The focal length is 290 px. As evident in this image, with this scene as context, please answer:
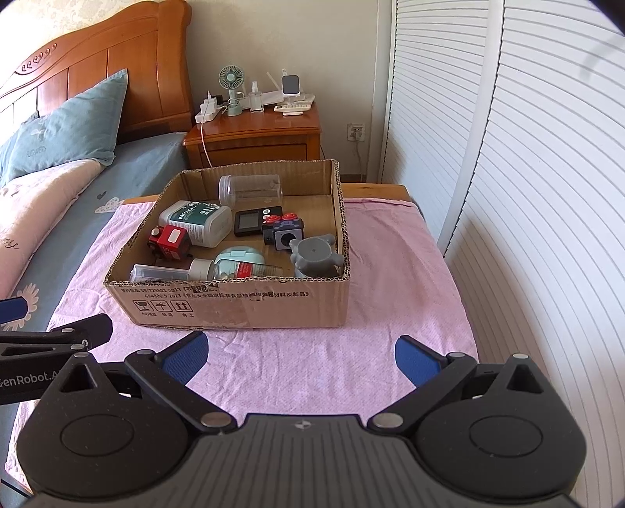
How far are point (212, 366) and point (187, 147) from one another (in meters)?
0.871

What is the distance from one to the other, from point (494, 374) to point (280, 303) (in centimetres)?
20.7

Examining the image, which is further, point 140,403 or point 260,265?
point 260,265

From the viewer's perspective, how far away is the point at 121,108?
33.38 inches

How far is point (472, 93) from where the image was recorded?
1.622 feet

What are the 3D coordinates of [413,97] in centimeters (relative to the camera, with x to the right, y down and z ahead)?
(38.1, -60.2, 84.6)

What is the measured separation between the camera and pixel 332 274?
260 mm

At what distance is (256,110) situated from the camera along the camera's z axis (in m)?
1.026

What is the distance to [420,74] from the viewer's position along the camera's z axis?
2.434 ft

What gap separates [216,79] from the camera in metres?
1.023

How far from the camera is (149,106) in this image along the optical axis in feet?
3.010

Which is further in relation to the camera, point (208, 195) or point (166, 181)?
point (166, 181)

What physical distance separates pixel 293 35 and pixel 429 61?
1.972ft

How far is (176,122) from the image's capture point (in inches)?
38.18

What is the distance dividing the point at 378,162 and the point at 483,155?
0.930 meters

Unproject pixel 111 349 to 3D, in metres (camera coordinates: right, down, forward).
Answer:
(-0.232, 0.096, 0.283)

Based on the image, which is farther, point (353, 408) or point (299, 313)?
point (299, 313)

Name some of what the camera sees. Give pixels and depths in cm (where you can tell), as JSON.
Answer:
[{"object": "pink cloth", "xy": [395, 274], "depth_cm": 34.9}, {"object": "black cube toy", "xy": [283, 231], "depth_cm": 33.4}, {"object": "red toy car", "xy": [170, 241], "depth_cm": 31.1}, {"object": "white-green bottle", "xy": [197, 221], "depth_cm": 33.7}, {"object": "small pill bottle", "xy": [231, 269], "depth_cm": 27.7}, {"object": "clear jar", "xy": [250, 190]}]
